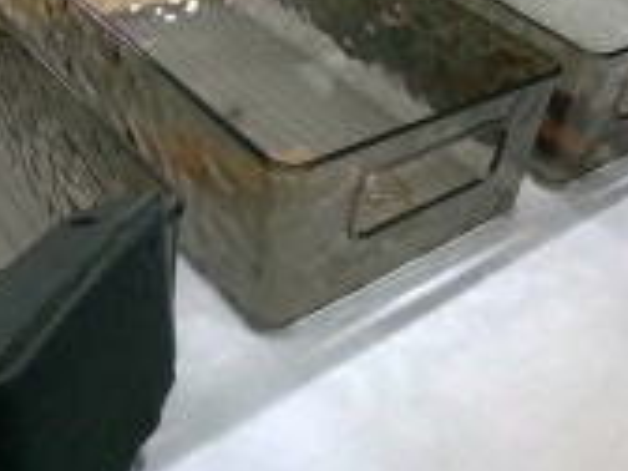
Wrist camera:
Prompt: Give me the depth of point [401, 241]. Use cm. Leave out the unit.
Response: 32.3

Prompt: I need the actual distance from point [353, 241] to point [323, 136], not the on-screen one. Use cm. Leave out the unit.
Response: 11.7

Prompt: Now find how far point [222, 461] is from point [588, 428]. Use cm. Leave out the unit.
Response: 12.6

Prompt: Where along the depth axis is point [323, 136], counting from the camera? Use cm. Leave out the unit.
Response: 40.4

